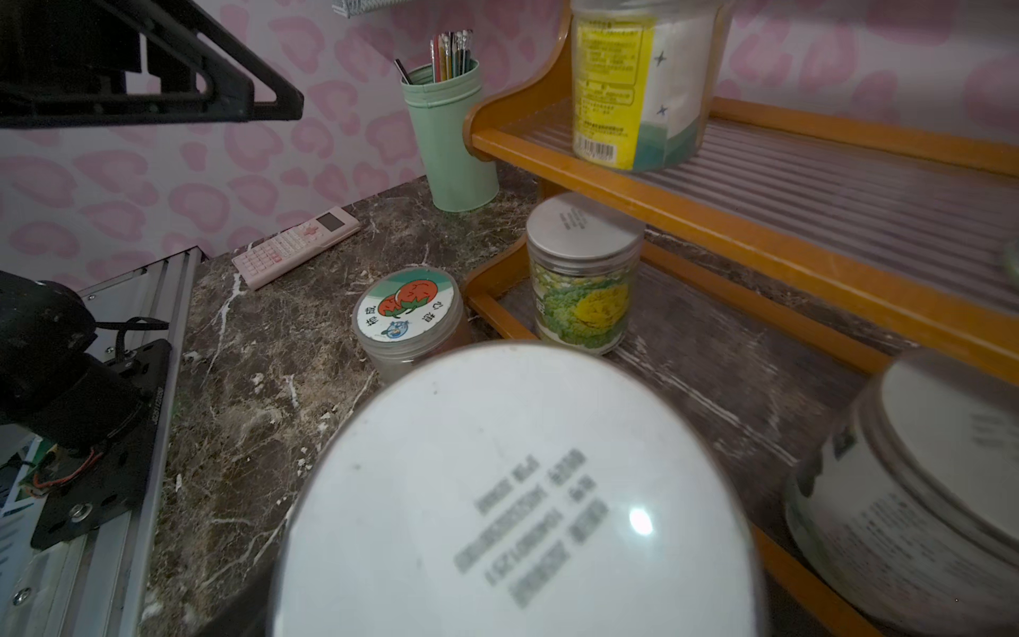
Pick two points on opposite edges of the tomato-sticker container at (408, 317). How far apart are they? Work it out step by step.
True span ≈ 8.1 cm
Edges: (360, 343), (460, 294)
Span in the image = √((460 − 360)² + (343 − 294)²) = 111 px
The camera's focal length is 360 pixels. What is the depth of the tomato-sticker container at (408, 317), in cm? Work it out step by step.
Depth = focal length × true span ÷ span in the image = 360 × 8.1 ÷ 111 = 26.3 cm
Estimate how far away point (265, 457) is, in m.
0.307
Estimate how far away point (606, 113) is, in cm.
20.5
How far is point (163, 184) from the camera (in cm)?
51.3
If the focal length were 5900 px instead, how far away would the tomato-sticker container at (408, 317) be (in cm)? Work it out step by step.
Depth = focal length × true span ÷ span in the image = 5900 × 8.1 ÷ 111 = 430.5 cm
